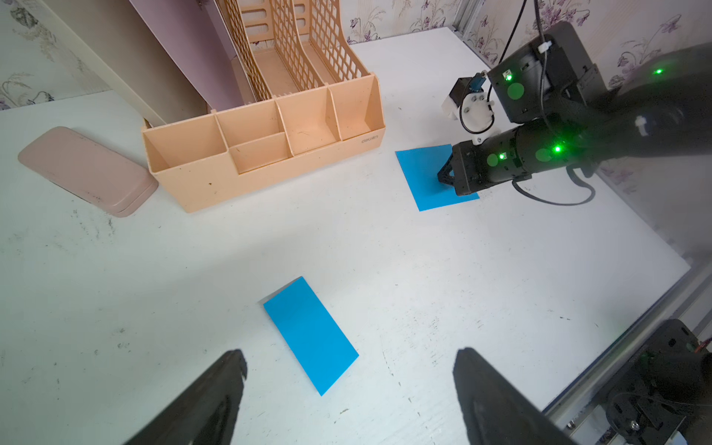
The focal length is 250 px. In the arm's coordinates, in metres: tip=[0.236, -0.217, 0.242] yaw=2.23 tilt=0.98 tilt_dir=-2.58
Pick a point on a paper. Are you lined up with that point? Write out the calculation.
Paper: pixel (325, 353)
Spot straight below the gripper: (324, 363)
Error right in the image: about 0.000 m
Error up in the image: about 0.010 m
Image right, in the arm's axes = (cos(yaw), sin(yaw)) = (cos(2.23), sin(2.23)) = (-0.612, 0.790)
Image up, in the arm's axes = (-sin(yaw), cos(yaw)) = (-0.790, -0.612)
Move = error right * image right + error up * image up = 0.000 * (-0.612, 0.790) + 0.010 * (-0.790, -0.612) = (-0.008, -0.006) m
New position = tip + move = (0.236, -0.217) + (-0.008, -0.006) = (0.228, -0.223) m
Distance to move = sqrt((-0.008)^2 + (-0.006)^2) = 0.010 m
Lined up (within 0.02 m)? 0.010 < 0.02, so yes
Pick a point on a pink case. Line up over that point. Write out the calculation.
Pink case: pixel (90, 170)
Spot straight below the gripper: (324, 363)
Error right in the image: about -0.324 m
Error up in the image: about 0.214 m
Image right, in the arm's axes = (cos(yaw), sin(yaw)) = (cos(2.23), sin(2.23)) = (-0.612, 0.790)
Image up, in the arm's axes = (-sin(yaw), cos(yaw)) = (-0.790, -0.612)
Move = error right * image right + error up * image up = -0.324 * (-0.612, 0.790) + 0.214 * (-0.790, -0.612) = (0.029, -0.387) m
New position = tip + move = (0.236, -0.217) + (0.029, -0.387) = (0.265, -0.604) m
Distance to move = sqrt(0.029^2 + (-0.387)^2) = 0.388 m
Lined up to begin with (within 0.02 m)? 0.388 >= 0.02, so no
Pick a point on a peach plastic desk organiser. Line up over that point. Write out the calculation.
Peach plastic desk organiser: pixel (221, 155)
Spot straight below the gripper: (324, 363)
Error right in the image: about -0.136 m
Error up in the image: about 0.204 m
Image right, in the arm's axes = (cos(yaw), sin(yaw)) = (cos(2.23), sin(2.23)) = (-0.612, 0.790)
Image up, in the arm's axes = (-sin(yaw), cos(yaw)) = (-0.790, -0.612)
Move = error right * image right + error up * image up = -0.136 * (-0.612, 0.790) + 0.204 * (-0.790, -0.612) = (-0.078, -0.232) m
New position = tip + move = (0.236, -0.217) + (-0.078, -0.232) = (0.158, -0.449) m
Distance to move = sqrt((-0.078)^2 + (-0.232)^2) = 0.245 m
Lined up to begin with (within 0.02 m)? 0.245 >= 0.02, so no
